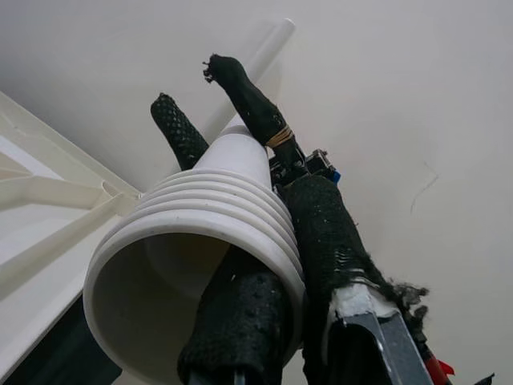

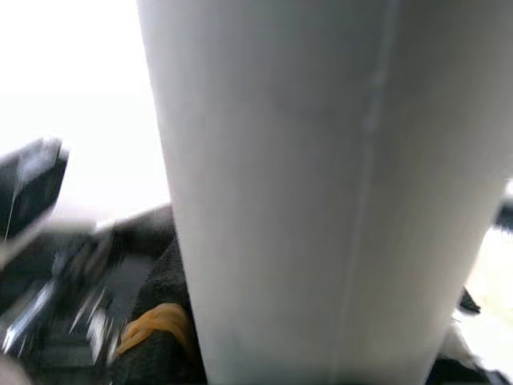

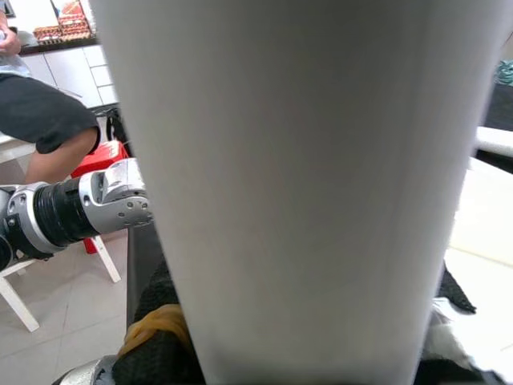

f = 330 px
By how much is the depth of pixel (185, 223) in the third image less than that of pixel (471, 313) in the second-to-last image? 0.024 meters
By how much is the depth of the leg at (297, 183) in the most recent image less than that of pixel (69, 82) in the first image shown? 0.499 meters
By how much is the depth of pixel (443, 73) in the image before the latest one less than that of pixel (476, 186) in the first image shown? 0.526 meters
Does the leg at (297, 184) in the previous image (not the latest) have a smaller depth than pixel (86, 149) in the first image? Yes
